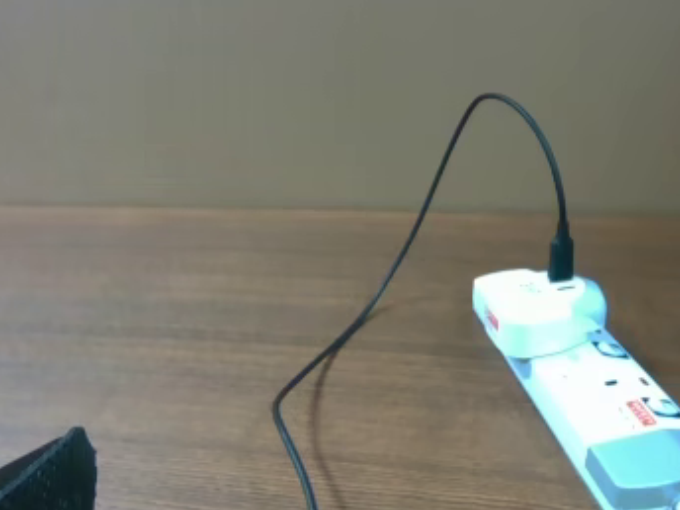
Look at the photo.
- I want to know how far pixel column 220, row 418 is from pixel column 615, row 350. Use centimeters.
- 23.5 centimeters
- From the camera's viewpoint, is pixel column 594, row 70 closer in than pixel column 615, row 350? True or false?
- false
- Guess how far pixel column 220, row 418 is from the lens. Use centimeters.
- 38.8 centimeters
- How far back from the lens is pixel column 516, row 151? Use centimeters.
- 58.0 centimeters
